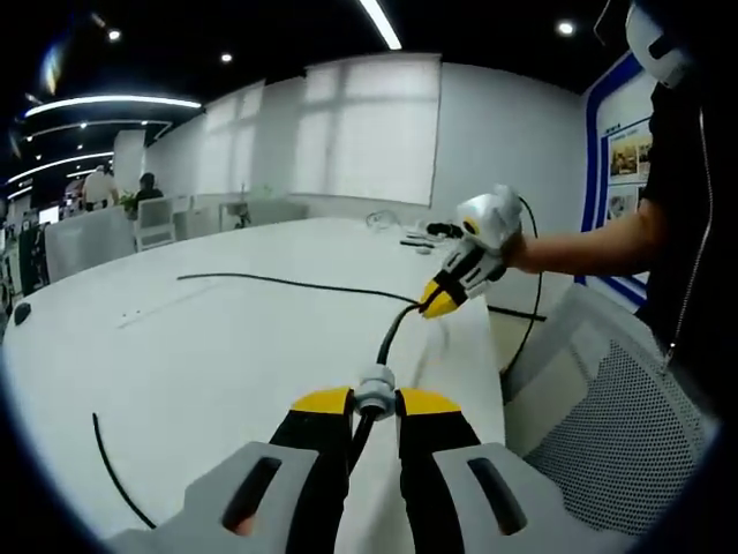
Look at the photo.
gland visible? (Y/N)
Y
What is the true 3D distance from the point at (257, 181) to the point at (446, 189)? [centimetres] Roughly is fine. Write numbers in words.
Two hundred thirty-nine centimetres
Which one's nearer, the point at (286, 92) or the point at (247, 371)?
The point at (247, 371)
